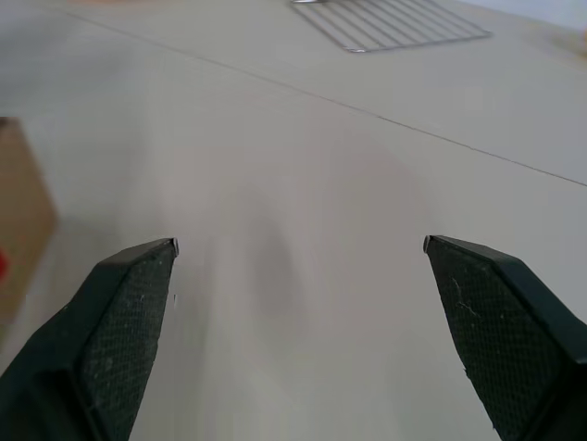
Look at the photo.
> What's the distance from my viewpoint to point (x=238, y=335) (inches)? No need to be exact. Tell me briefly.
Roughly 6 inches from the viewpoint.
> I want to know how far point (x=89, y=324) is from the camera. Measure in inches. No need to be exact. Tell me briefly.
Looks like 2 inches.
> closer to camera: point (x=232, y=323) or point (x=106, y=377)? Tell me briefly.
Closer: point (x=106, y=377)
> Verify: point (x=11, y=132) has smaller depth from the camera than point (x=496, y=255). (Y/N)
N
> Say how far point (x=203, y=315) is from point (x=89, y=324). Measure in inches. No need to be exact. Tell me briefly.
Close to 4 inches.
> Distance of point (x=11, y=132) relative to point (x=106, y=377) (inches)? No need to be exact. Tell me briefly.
Around 6 inches, point to point.
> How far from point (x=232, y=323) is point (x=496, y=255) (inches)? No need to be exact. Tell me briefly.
~5 inches
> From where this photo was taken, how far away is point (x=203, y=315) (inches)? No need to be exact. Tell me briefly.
About 6 inches from the camera.
